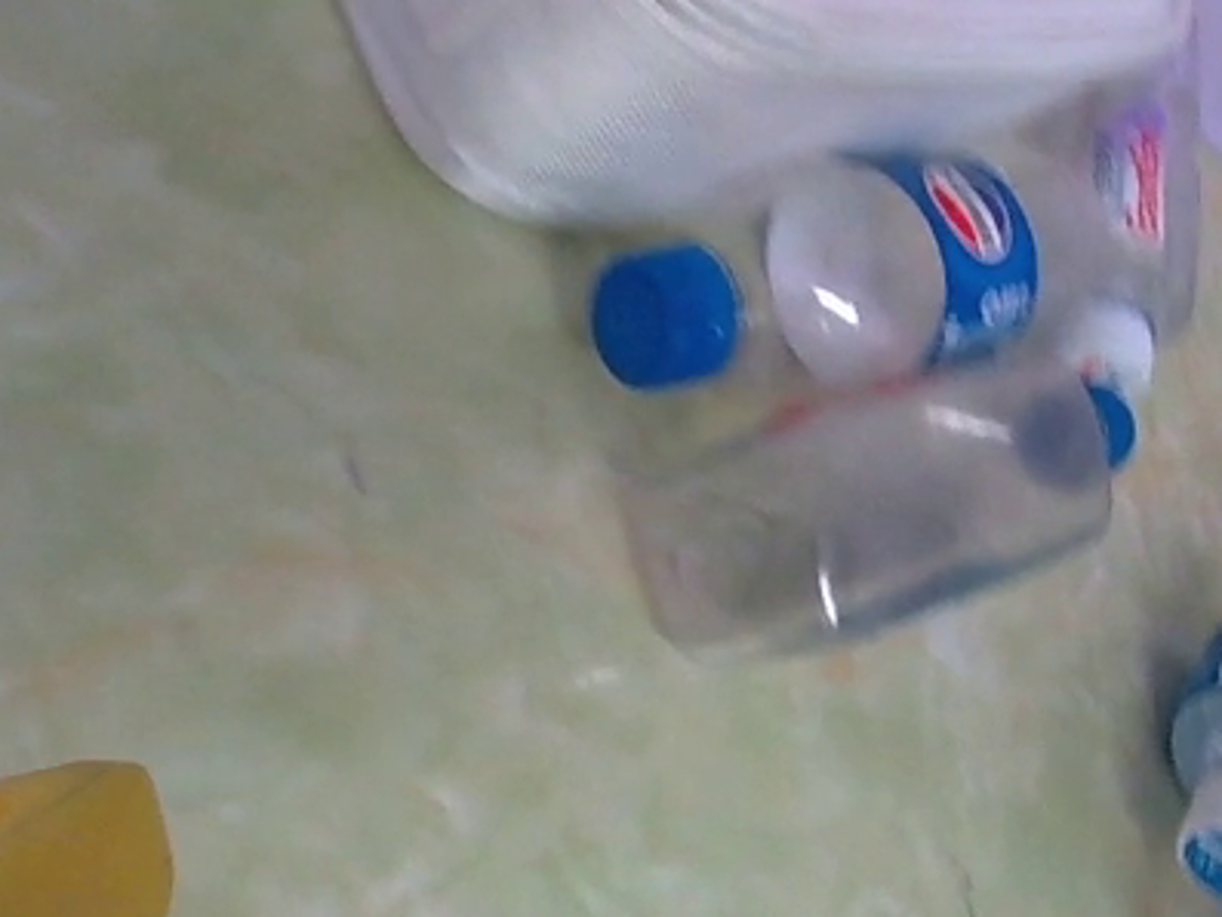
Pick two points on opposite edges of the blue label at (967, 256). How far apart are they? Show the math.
Real size ≈ 4.8 cm
Endpoints: (938, 161), (995, 347)
Apparent size = √((995 − 938)² + (347 − 161)²) = 195 px
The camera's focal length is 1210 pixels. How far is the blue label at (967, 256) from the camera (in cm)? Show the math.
Distance = focal length × real size ÷ apparent size = 1210 × 4.8 ÷ 195 = 29.8 cm
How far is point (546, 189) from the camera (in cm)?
26.3
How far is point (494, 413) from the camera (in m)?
0.255
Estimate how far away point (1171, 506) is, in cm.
43.4
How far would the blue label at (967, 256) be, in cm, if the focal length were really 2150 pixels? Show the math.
Distance = focal length × real size ÷ apparent size = 2150 × 4.8 ÷ 195 = 52.9 cm
